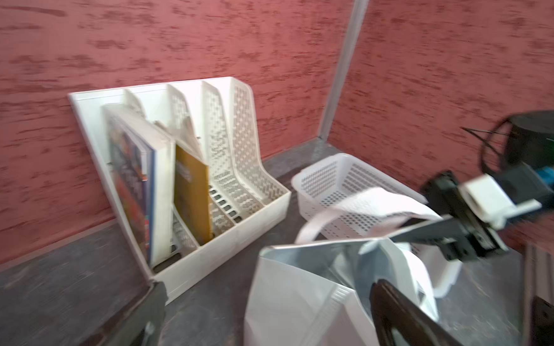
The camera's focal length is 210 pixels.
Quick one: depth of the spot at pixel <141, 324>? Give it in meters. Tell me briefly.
Looks like 0.077 m.

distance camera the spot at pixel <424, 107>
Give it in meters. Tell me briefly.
Close to 0.720 m.

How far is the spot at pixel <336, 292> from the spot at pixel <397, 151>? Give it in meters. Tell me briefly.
About 0.772 m, straight-line.

